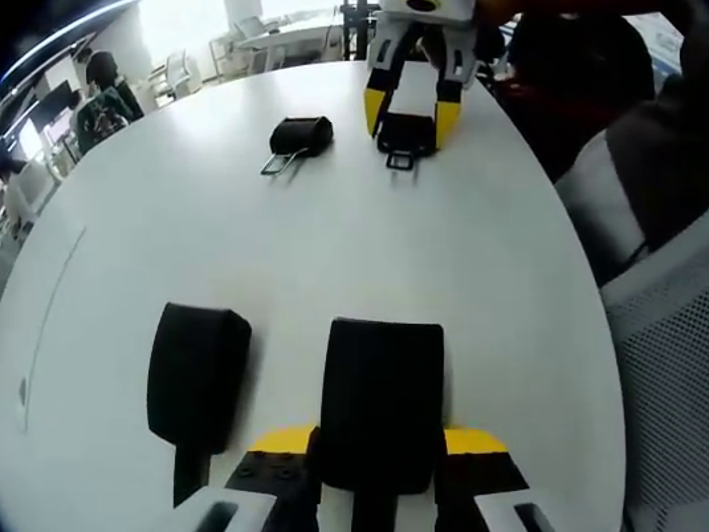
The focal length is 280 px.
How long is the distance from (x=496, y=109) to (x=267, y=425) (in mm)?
409

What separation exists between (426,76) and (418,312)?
1.341ft

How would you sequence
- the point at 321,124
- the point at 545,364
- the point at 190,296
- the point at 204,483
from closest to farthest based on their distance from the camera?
the point at 204,483 < the point at 545,364 < the point at 190,296 < the point at 321,124

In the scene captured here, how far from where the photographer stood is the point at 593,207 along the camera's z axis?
0.194m

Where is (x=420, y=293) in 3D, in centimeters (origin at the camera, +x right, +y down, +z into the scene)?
(3.7, 1.6, 15.4)

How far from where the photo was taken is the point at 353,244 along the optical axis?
178mm

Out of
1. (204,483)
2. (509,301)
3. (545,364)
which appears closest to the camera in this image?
(204,483)

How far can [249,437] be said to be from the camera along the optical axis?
116mm

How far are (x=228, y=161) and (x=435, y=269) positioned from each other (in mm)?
230

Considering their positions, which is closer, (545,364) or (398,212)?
(545,364)

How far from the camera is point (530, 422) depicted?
10.6cm

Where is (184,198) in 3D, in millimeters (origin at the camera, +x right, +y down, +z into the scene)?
(-163, -68, 230)

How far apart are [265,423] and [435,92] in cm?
41.0

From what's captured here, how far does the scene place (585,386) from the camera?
0.110 metres

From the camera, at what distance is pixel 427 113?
282 mm

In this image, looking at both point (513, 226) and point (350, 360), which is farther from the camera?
point (513, 226)

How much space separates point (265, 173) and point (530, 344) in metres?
0.233

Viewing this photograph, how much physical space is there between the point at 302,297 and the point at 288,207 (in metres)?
0.078

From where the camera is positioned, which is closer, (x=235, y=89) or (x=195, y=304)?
(x=195, y=304)

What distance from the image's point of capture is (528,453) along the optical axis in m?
0.097

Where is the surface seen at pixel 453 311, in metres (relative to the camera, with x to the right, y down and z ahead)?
(0.055, 0.024, 0.147)

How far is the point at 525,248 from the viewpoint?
0.167 m

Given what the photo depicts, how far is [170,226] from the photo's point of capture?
0.691 ft
